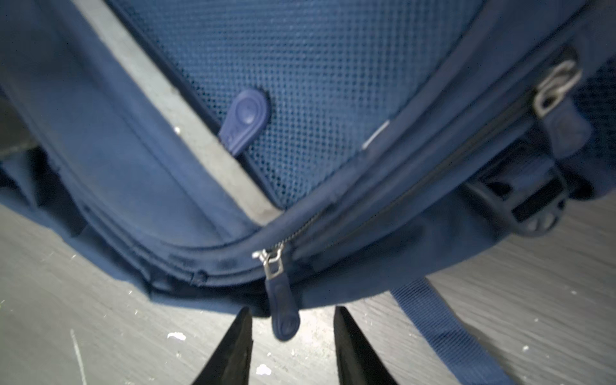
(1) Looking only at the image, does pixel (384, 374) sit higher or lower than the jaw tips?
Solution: Lower
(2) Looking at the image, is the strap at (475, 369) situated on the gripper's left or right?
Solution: right
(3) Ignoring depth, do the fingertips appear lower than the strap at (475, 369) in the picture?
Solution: Nope
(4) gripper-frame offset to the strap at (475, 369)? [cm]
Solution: 10.8 to the right; 6.1 down; 1.2 forward
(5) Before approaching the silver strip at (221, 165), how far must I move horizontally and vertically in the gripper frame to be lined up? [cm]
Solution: 2.7 to the left; 6.3 up
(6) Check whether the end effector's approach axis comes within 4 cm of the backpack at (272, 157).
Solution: Nope
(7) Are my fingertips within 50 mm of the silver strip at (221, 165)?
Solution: Nope
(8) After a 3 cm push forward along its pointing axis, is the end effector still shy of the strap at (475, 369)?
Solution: Nope
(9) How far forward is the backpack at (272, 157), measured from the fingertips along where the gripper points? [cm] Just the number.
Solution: 0.7
